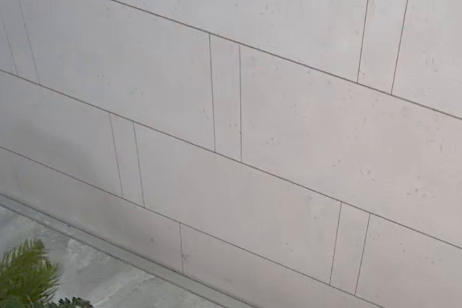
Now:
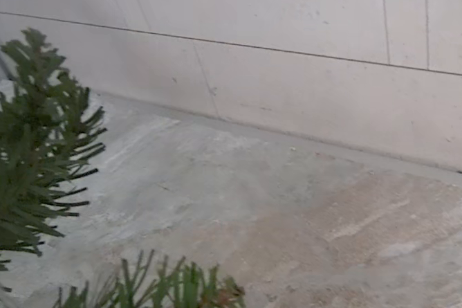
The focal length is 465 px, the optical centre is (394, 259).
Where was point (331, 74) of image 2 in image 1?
[287, 277]
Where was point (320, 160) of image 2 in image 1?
out of view
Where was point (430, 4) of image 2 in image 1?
[364, 266]
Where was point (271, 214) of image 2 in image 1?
out of view
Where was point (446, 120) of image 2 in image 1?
out of view
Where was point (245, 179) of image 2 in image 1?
out of view
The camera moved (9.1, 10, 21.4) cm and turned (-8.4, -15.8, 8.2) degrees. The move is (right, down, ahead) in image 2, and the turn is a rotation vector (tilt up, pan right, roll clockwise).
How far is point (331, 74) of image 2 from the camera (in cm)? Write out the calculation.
In image 1: (287, 277)
Lens distortion: small, but non-square pixels can throw off triangulation
Estimated depth: about 44.4 cm
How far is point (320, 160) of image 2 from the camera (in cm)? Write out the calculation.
In image 1: out of view, so can't triangulate
Estimated depth: about 45.3 cm
